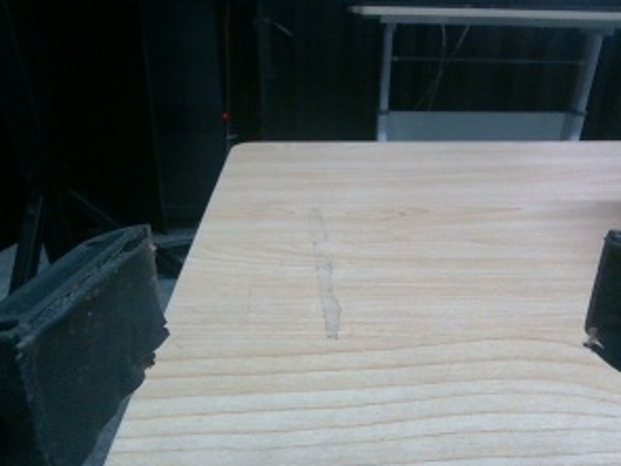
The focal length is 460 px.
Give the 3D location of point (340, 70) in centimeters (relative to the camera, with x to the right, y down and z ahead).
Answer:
(7.6, -39.8, 110.9)

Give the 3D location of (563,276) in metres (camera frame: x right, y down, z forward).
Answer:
(0.138, 0.023, 0.242)

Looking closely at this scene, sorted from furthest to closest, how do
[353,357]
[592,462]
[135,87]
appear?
[135,87] > [353,357] > [592,462]

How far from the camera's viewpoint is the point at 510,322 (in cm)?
20.8

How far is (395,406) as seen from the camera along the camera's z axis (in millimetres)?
167

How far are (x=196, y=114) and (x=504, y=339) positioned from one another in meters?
0.972

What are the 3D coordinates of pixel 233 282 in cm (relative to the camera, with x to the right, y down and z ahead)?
(-4.0, 2.6, 24.1)

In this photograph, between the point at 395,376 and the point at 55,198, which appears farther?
the point at 55,198

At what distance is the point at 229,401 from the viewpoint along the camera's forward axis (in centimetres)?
17.0

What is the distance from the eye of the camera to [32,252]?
0.701 m

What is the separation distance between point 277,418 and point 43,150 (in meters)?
0.656

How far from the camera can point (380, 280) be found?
0.790 feet

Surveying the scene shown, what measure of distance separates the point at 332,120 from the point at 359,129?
0.244 ft

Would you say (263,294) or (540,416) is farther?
(263,294)

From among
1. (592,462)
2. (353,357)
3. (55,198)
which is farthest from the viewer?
(55,198)

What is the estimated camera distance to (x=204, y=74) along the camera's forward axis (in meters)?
1.008

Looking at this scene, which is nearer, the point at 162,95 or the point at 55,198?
the point at 55,198

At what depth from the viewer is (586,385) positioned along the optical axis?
173mm

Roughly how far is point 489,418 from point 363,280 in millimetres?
97

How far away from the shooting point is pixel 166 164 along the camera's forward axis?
1113 mm

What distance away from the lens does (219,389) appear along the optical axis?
17.6cm

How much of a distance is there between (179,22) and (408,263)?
90.4 centimetres
